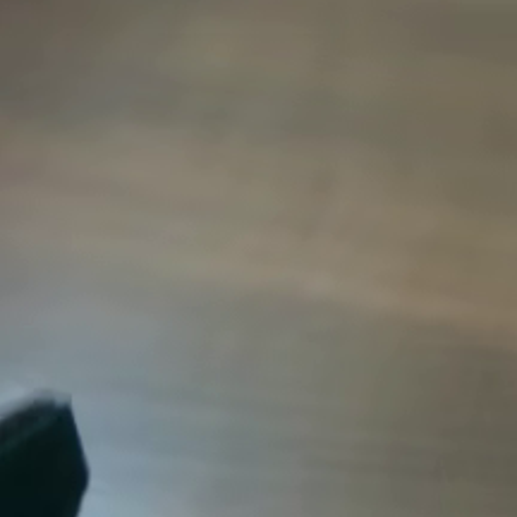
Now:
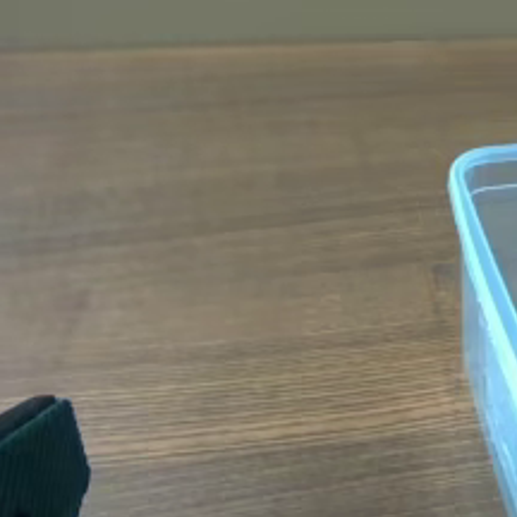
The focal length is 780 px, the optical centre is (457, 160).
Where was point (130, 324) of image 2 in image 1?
[367, 199]
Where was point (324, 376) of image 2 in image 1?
[505, 278]
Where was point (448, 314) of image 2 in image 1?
out of view
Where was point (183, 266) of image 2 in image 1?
[409, 162]
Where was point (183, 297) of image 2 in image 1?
[407, 188]
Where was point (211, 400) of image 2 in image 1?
[421, 274]
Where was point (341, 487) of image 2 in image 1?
[505, 363]
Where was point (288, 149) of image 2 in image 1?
[501, 79]
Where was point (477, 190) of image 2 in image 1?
out of view
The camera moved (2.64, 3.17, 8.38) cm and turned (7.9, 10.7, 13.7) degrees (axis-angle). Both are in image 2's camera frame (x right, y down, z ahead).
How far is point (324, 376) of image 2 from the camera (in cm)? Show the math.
In image 1: (505, 278)
Lens distortion: small
Without the rotation = (505, 278) rotated by (-7.9, -10.7, -13.7) degrees = (400, 393)
Shift in x = 400 − 324 = 76 px
Pixels from centre = 400 − 457 = -57 px
Depth = (focal length × move right − pixels from centre × move ahead) / shift = (780 × 2.64 − (-57) × 8.38) / 76 = (2059.2 − (-477.66)) / 76 = 2536.86 / 76 = 33.4 cm
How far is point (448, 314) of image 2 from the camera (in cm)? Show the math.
In image 1: out of view, so can't triangulate
Estimated depth ≈ 36.5 cm
